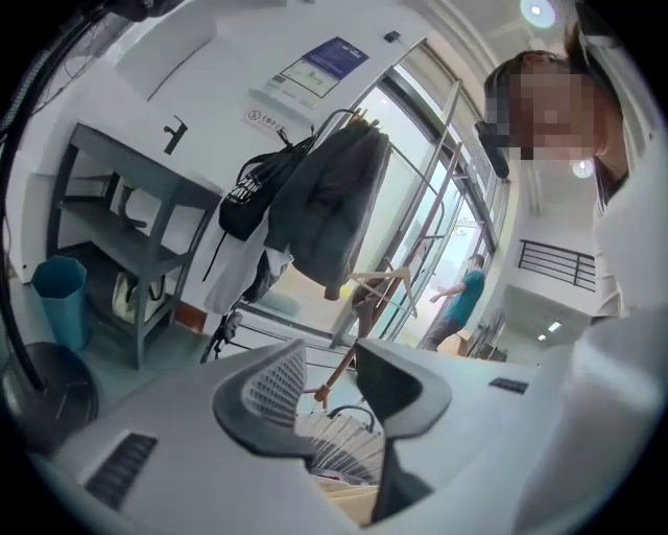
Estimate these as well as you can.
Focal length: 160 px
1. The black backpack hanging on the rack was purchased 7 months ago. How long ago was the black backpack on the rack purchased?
7 months ago.
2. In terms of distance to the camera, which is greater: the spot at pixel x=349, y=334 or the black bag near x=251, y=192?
spot at pixel x=349, y=334
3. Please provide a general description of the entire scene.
The photo shows a bright indoor space with white walls and large windows, viewed through a wide-angle lens above a pair of dark gripper jaws. A rack holding clothes and a black backpack stands near the windows, with a grey shelving unit and a blue bin to the left. One person is close to the camera on the right, and another stands in the background.
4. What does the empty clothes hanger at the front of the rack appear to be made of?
The empty clothes hanger appears to be made of wood.
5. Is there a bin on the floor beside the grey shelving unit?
Yes, there is.
